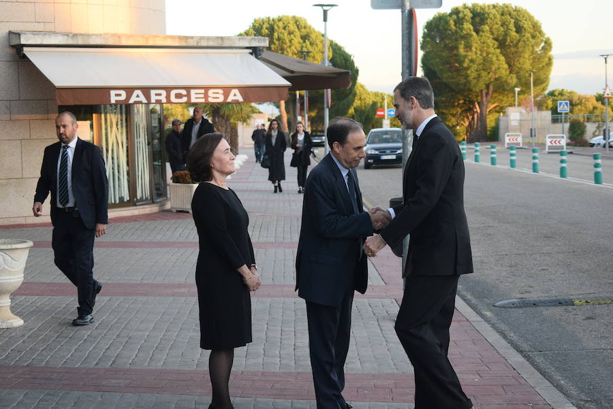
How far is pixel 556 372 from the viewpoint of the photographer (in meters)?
5.77

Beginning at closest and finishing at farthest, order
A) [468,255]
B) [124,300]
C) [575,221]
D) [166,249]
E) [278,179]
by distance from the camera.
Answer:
1. [468,255]
2. [124,300]
3. [166,249]
4. [575,221]
5. [278,179]

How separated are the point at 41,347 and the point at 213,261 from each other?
2414 mm

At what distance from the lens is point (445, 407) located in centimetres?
444

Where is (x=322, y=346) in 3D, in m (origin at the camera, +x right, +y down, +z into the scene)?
(0.09, 0.78, 4.66)

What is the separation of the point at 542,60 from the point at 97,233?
71.2 metres

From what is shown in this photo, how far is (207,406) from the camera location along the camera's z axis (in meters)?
4.94

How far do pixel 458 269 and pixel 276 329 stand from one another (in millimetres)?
2808

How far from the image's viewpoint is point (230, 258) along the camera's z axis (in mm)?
4543

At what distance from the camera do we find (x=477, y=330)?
6852mm

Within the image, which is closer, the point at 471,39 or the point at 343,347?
the point at 343,347

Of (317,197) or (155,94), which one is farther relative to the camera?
(155,94)

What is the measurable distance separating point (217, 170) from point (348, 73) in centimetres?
1292

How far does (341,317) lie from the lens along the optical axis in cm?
479

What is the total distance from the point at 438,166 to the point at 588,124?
5733 centimetres

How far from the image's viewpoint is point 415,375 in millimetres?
4520

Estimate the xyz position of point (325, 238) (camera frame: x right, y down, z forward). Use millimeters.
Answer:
(104, 183, 4566)

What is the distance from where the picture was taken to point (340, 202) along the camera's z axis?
4598mm

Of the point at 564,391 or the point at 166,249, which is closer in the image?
the point at 564,391

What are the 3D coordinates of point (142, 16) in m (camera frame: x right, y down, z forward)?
(-3.07, -3.53, 15.98)

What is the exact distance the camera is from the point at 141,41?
14.9m

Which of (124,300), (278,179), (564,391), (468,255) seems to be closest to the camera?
(468,255)

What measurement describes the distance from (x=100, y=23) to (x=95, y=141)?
212cm
